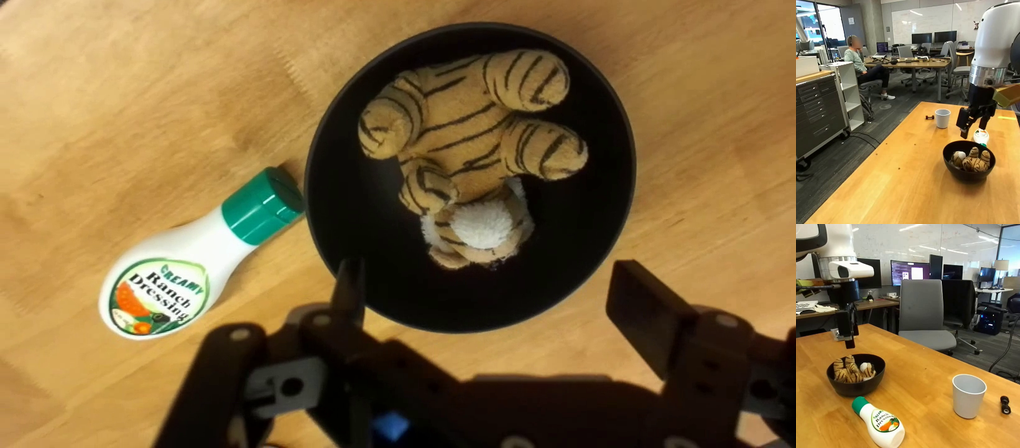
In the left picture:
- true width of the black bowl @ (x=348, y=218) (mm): 165
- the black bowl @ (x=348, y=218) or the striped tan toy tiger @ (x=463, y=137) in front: striped tan toy tiger
